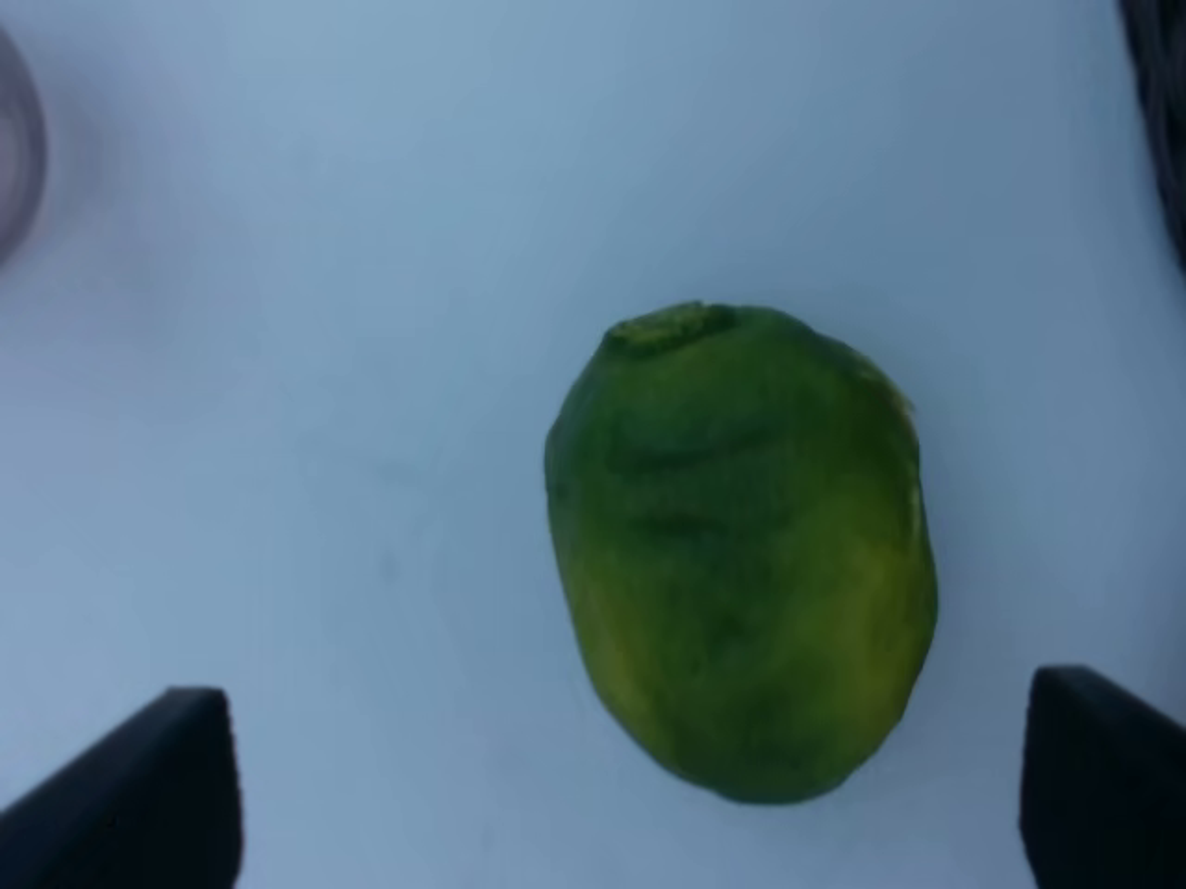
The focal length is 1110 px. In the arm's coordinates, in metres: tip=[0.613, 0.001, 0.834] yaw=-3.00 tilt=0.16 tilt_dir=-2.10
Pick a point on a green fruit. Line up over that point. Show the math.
Green fruit: pixel (740, 556)
Going straight down, the gripper lands at: (569, 499)
Error right in the image ≈ 0.028 m
Error up in the image ≈ -0.006 m
Image right, in the arm's axes = (cos(yaw), sin(yaw)) = (cos(-3.00), sin(-3.00)) = (-0.990, -0.141)
Image up, in the arm's axes = (-sin(yaw), cos(yaw)) = (0.141, -0.990)
Move = error right * image right + error up * image up = 0.028 * (-0.990, -0.141) + (-0.006) * (0.141, -0.990) = (-0.029, 0.002) m
Target = tip + move = (0.613, 0.001) + (-0.029, 0.002) = (0.584, 0.003) m
Distance to move = sqrt((-0.029)^2 + 0.002^2) = 0.029 m
Lined up already (within 0.02 m)? 0.029 >= 0.02, so no
